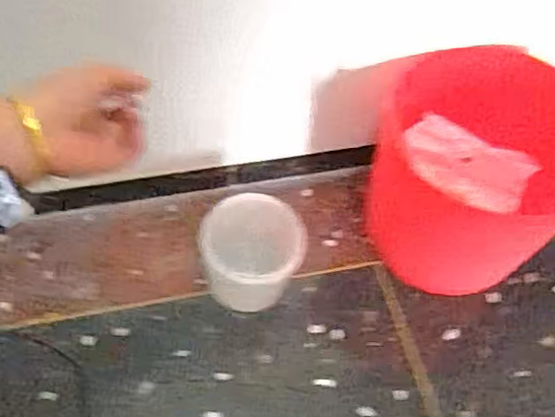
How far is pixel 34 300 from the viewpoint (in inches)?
53.83

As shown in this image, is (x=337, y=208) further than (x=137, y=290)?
Yes

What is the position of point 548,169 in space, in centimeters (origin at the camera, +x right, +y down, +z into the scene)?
(58.6, -8.1, 145.0)

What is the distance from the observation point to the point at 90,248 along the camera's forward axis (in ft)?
4.777

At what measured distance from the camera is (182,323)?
1.380 metres

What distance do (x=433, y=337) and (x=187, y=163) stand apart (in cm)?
67.5

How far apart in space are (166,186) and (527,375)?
916 mm

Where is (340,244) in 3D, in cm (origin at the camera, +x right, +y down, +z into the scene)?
(14.5, 9.0, 153.5)

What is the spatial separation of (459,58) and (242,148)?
0.492 meters

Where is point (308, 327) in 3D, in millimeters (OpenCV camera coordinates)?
(64, 266, 1416)

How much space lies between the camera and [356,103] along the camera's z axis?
1.474 metres

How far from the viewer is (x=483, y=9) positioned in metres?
1.308

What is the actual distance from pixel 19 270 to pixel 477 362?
3.386 feet

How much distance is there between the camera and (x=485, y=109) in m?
1.412

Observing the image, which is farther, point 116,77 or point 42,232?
point 42,232

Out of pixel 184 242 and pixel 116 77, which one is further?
pixel 184 242

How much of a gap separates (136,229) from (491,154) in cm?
81.9

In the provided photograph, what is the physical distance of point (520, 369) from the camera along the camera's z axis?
1426 millimetres

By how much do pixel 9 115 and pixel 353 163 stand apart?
124.4cm

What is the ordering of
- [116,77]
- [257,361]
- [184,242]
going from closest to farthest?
[116,77], [257,361], [184,242]

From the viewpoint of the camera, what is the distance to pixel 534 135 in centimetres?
141.6

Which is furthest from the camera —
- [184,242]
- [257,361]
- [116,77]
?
[184,242]

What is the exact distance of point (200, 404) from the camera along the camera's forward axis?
51.00 inches
